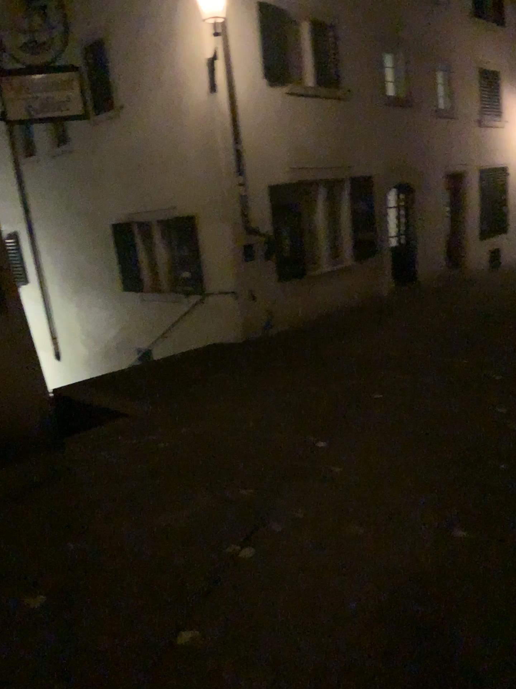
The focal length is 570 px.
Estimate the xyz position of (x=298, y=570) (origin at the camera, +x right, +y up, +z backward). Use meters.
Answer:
(0.22, -1.21, -2.96)

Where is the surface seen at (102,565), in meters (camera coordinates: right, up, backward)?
(-0.84, -1.24, -3.11)

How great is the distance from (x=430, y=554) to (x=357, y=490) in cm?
97

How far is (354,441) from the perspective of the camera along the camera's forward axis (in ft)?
15.9

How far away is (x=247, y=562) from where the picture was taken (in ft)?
10.1

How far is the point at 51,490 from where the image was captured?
4215 mm

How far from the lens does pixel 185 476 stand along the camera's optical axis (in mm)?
4391

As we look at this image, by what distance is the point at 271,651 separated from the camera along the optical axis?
7.73ft

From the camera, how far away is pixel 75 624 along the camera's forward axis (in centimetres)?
261

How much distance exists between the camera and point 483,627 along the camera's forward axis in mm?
2338

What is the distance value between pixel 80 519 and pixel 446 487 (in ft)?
7.88

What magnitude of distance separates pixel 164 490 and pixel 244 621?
1.70 m

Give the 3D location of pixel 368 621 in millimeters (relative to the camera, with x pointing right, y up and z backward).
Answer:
(481, -1228, -2461)

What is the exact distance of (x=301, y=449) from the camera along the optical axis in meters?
4.80

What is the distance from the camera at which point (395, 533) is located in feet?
10.6

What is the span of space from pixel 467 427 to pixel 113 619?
10.7ft
